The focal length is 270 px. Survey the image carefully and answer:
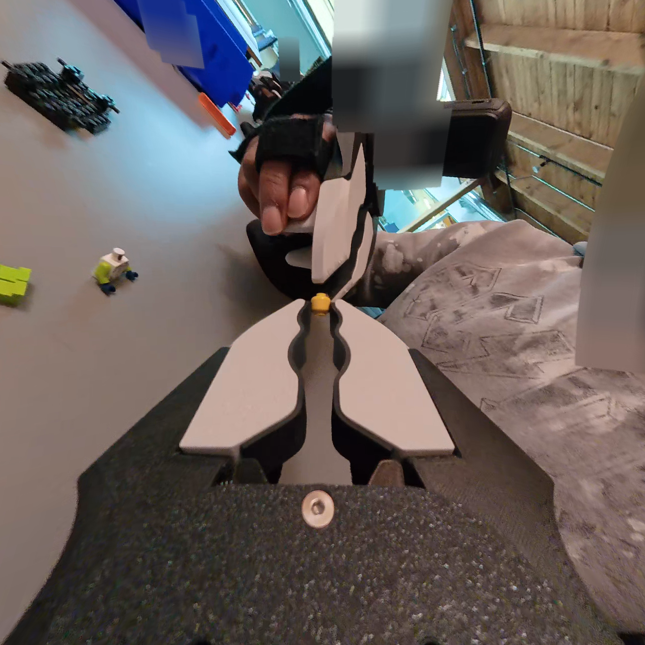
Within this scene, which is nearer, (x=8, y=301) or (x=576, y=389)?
(x=8, y=301)

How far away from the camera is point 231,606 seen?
3.8 centimetres

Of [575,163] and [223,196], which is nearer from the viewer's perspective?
[223,196]

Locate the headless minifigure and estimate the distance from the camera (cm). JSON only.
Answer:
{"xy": [113, 269], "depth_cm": 14.9}

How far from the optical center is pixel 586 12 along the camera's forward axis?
8.790ft

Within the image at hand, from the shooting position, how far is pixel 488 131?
0.17 metres

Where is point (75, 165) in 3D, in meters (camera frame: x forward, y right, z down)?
(0.183, -0.167, -0.106)

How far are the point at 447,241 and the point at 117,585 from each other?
46.2 cm

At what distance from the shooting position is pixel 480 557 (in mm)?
44

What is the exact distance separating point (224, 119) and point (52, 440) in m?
0.57

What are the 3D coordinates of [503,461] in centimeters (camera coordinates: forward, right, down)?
(6.2, 4.1, 3.2)

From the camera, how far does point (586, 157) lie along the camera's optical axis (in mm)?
3377

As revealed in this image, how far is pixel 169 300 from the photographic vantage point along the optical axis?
0.606 feet

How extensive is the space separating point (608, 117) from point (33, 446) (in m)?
5.03

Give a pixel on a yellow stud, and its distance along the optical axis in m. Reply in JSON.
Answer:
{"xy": [319, 302], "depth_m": 0.134}

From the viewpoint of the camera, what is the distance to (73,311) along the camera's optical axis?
0.13 metres

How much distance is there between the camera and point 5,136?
15.4cm

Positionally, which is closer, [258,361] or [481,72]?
[258,361]

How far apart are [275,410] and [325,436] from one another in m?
0.19

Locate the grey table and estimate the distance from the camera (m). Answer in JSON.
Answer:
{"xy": [104, 349], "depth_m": 0.135}
